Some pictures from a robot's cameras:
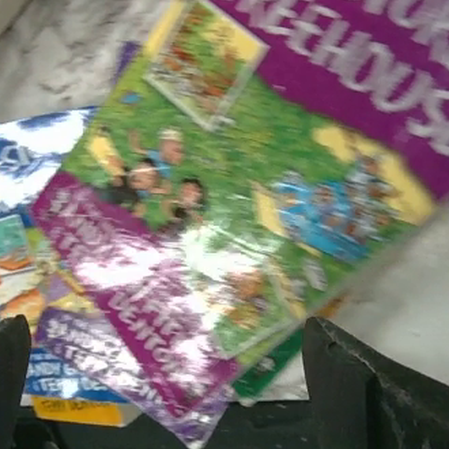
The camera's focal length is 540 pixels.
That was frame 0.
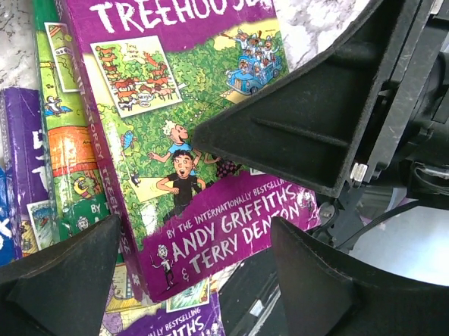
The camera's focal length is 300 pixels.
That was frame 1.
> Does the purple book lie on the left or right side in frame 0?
right
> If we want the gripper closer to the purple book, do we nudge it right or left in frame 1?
left
